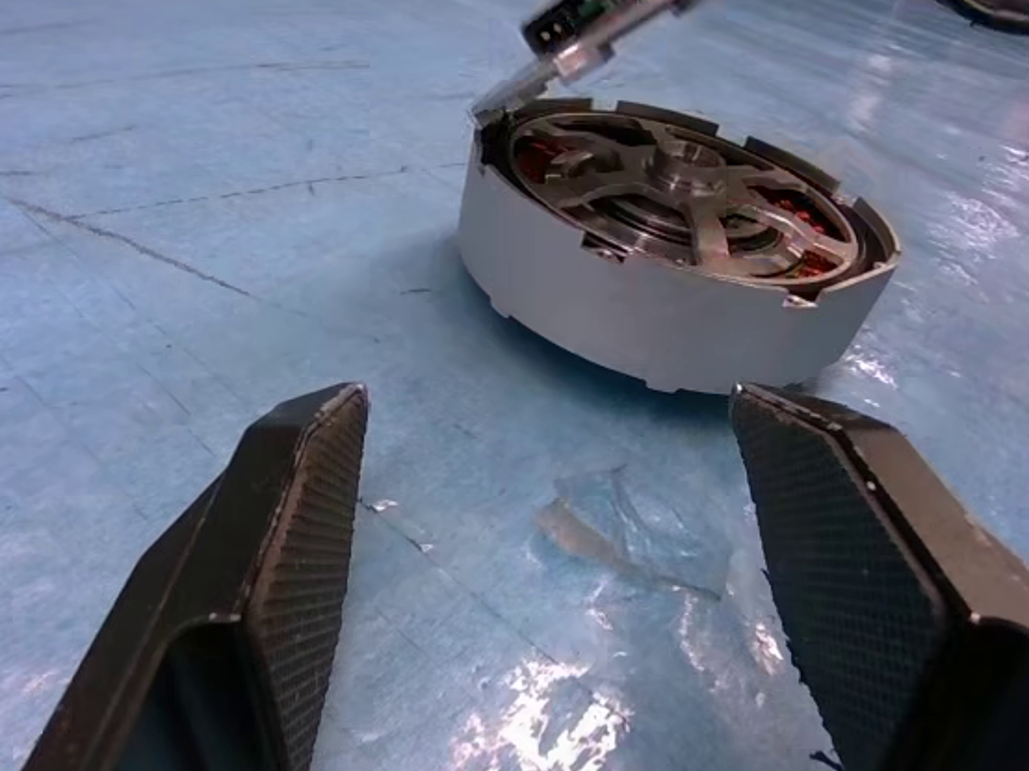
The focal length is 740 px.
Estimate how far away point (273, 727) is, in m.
0.07
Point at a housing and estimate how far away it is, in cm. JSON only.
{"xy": [675, 285], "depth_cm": 12.3}
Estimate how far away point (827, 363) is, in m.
0.15
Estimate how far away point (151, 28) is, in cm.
27.0
